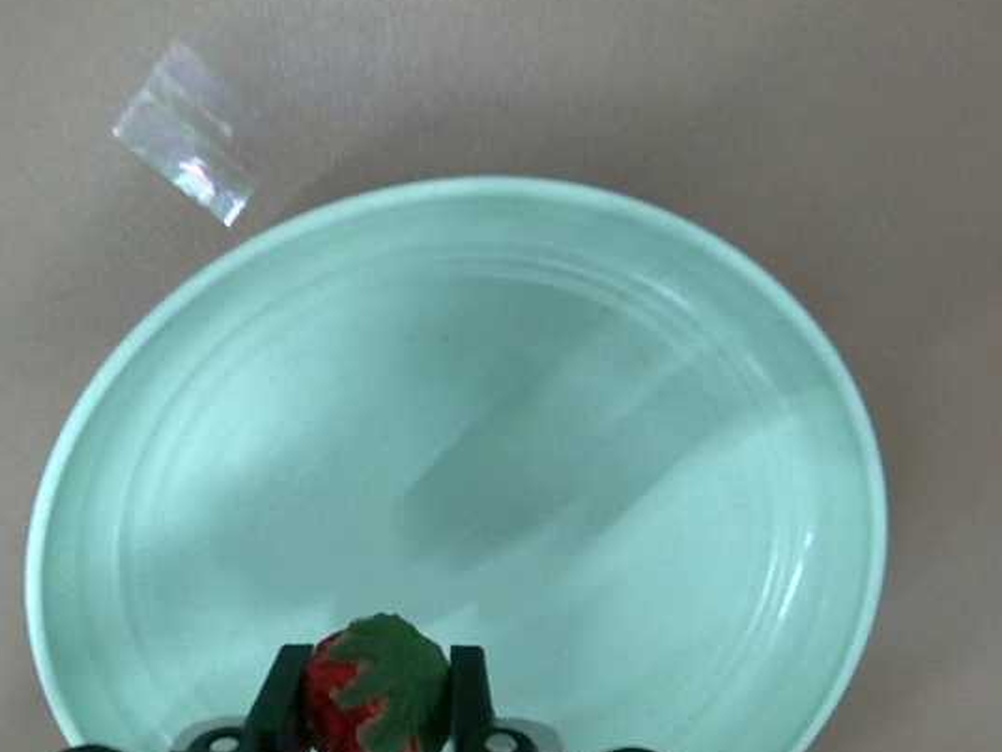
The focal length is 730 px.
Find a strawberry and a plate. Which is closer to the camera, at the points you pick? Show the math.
Strawberry: at (374, 702), depth ≈ 13.2 cm
Plate: at (195, 427), depth ≈ 16.5 cm
Compare the depths: 13.2 < 16.5
Answer: strawberry
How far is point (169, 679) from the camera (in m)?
0.182
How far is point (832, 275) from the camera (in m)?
0.174
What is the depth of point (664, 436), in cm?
17.6
